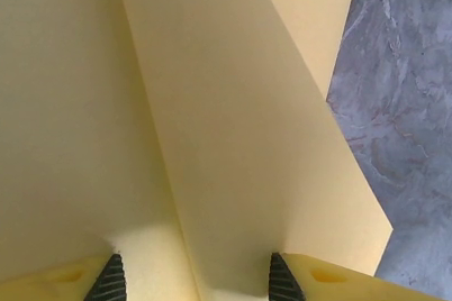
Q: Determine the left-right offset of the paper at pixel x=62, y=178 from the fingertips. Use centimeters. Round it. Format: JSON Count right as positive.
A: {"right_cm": -2}
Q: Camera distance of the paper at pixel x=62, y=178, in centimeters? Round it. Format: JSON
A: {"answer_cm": 8}
